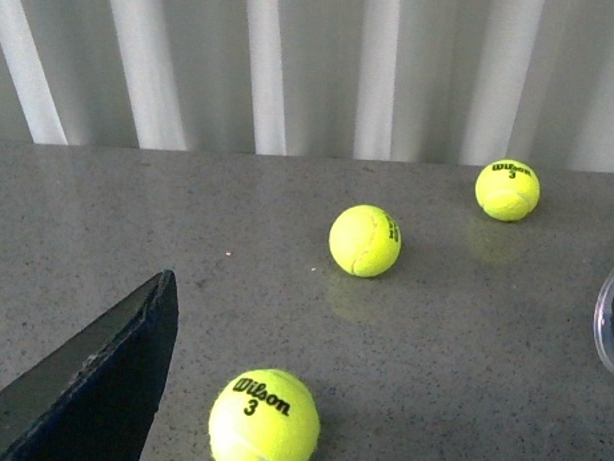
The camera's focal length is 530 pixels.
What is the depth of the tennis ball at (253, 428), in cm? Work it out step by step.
Physical size ≈ 6.6 cm
Opposite edges: (209, 428), (318, 428)
Size in pixels = 318 − 209 = 109 px
Depth = focal length × physical size ÷ size in pixels = 530 × 6.6 ÷ 109 = 32.1 cm
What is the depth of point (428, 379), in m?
0.409
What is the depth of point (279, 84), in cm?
64.2
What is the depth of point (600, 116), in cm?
68.6
